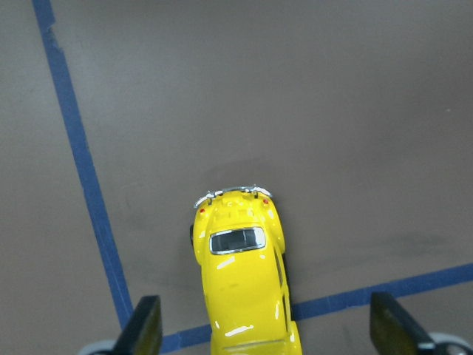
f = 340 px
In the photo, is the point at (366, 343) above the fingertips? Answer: No.
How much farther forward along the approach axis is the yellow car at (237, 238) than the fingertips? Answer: Roughly 0.009 m.
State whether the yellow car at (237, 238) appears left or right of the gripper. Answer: Left.
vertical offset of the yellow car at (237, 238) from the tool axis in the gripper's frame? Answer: Up 0.029 m.
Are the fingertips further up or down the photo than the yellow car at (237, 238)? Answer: Down.
